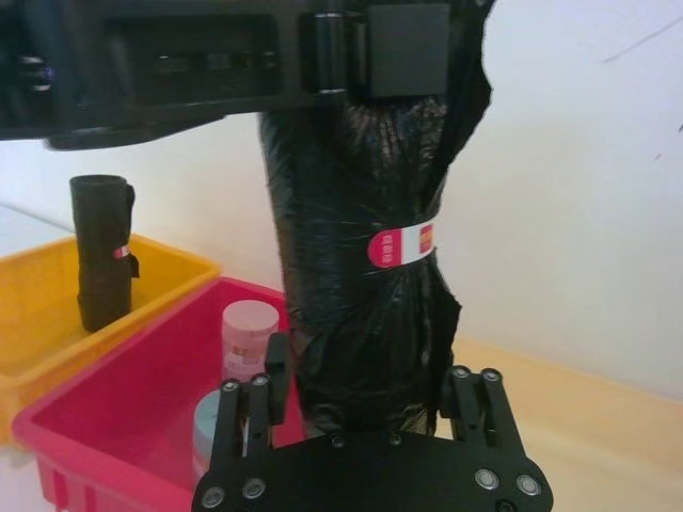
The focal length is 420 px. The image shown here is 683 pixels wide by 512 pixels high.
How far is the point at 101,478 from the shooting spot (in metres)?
0.229

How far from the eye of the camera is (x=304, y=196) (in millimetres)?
112

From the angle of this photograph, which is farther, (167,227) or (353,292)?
(167,227)

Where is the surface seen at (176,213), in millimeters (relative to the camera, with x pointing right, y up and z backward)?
(-217, 56, -545)

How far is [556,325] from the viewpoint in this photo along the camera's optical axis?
433mm

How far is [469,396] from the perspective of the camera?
0.125 meters

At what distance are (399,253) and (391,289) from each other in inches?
0.40

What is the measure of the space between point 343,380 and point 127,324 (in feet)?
0.953

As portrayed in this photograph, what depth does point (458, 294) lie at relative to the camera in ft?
1.503

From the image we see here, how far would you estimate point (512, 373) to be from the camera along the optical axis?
40.3cm

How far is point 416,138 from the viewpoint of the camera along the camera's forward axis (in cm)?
11.1

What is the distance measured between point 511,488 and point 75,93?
0.374 ft

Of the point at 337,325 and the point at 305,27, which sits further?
the point at 337,325

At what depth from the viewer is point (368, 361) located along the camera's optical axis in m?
0.118

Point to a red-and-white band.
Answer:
(401, 244)

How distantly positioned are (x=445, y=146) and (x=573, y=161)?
331 millimetres

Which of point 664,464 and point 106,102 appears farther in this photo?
point 664,464

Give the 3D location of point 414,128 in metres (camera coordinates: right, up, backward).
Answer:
(0.019, 0.033, -0.110)
